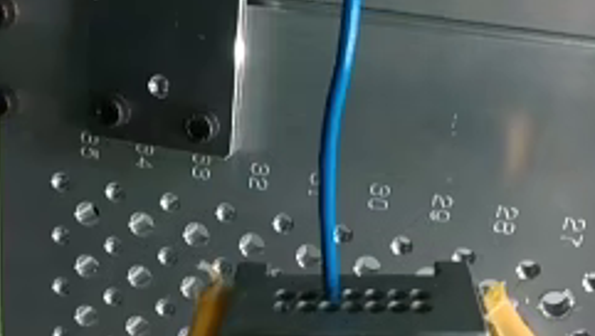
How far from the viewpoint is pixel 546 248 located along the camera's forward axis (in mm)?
224

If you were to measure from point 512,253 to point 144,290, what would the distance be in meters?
0.13

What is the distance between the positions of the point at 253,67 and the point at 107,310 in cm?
10.6

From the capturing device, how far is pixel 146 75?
239 mm

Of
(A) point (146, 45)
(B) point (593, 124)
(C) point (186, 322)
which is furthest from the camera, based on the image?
(C) point (186, 322)

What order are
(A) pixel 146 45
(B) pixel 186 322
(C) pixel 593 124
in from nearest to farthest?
(C) pixel 593 124
(A) pixel 146 45
(B) pixel 186 322

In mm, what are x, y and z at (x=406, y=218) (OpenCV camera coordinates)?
(34, 16, 234)

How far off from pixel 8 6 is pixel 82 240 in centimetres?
8.1

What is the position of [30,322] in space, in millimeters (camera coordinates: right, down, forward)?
(-100, 58, 282)

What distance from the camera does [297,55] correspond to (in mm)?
229

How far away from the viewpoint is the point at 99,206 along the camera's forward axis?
0.26m

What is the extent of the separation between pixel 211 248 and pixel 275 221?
0.084 ft

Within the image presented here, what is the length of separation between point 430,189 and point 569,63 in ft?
0.18

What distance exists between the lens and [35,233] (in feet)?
0.89

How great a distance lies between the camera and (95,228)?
26.4 centimetres

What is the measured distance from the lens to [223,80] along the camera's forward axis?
0.23 metres

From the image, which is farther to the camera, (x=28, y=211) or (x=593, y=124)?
(x=28, y=211)

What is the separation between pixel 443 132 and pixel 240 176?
2.66 inches

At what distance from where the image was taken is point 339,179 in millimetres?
236

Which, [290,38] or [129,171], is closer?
[290,38]

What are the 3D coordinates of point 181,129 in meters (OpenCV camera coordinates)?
(-0.037, -0.012, 0.240)

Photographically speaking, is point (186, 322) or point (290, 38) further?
point (186, 322)

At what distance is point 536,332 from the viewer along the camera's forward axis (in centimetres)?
23.1
